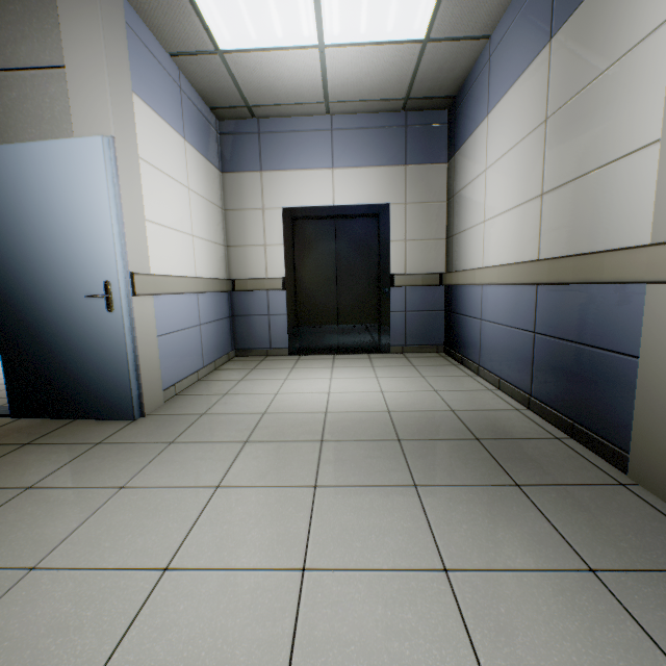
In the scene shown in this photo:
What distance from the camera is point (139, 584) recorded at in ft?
3.76

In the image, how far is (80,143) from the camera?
227cm

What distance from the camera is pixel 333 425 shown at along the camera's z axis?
2.42m

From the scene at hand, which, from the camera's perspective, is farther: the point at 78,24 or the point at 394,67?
the point at 394,67

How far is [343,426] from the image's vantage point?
7.87ft

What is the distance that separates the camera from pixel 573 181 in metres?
2.06

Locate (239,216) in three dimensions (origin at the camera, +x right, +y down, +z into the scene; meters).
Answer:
(-1.32, -1.64, 4.72)

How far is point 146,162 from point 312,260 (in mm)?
2440

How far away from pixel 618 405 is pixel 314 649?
6.03 feet

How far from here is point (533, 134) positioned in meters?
2.48

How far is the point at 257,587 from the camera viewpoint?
44.2 inches

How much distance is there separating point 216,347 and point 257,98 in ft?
10.2

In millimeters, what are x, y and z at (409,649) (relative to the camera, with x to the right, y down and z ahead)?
(211, 873, 917)

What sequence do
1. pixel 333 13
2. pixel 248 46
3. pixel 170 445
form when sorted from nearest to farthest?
pixel 170 445 < pixel 333 13 < pixel 248 46

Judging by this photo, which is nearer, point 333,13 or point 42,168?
point 42,168

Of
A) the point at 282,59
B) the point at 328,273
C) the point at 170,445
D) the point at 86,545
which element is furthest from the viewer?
the point at 328,273

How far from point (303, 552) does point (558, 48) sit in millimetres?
3259

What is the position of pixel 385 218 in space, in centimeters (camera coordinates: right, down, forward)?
(73, -160, 462)

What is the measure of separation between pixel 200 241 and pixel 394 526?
11.8 ft

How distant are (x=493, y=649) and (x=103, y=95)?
11.8 ft

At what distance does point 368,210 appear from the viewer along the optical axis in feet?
15.1

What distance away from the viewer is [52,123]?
2.44 m

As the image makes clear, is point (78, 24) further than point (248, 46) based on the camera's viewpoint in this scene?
No
